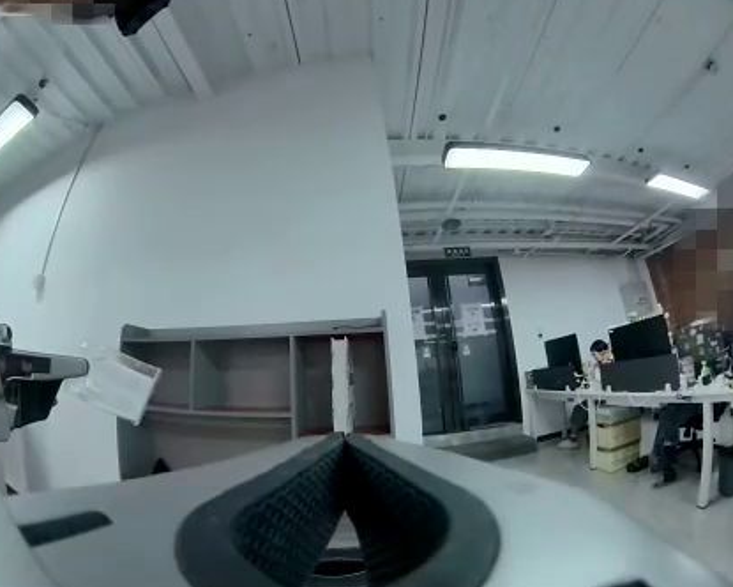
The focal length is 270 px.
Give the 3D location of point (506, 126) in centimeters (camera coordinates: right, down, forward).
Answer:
(116.1, -138.2, 190.0)

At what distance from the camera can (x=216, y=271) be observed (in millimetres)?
900

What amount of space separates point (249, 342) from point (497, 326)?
3640mm

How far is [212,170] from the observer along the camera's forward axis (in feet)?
3.479

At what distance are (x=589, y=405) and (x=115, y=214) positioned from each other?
3.928 metres

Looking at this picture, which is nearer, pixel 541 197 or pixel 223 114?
pixel 223 114

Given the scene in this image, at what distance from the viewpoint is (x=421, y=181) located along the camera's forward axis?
2560mm

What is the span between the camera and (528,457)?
104.10 inches

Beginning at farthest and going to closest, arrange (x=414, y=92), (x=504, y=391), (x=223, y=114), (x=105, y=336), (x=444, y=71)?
(x=504, y=391)
(x=414, y=92)
(x=444, y=71)
(x=223, y=114)
(x=105, y=336)

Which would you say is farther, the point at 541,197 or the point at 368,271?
the point at 541,197

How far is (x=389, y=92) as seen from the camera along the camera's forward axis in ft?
5.395

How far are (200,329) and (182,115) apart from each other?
1.366m

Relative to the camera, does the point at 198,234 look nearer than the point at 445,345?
Yes

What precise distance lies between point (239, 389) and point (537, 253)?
4534mm

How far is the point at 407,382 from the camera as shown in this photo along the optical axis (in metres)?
0.777

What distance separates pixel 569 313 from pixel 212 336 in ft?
15.065

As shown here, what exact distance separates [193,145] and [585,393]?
3.606m

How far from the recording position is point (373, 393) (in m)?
0.763

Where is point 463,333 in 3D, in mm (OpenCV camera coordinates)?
(1365, 547, 3618)

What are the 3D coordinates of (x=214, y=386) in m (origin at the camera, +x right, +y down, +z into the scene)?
(-0.492, 0.299, 0.757)

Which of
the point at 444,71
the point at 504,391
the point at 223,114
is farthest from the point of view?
the point at 504,391

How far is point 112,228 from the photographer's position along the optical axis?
98.7 cm

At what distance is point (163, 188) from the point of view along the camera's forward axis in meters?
1.045
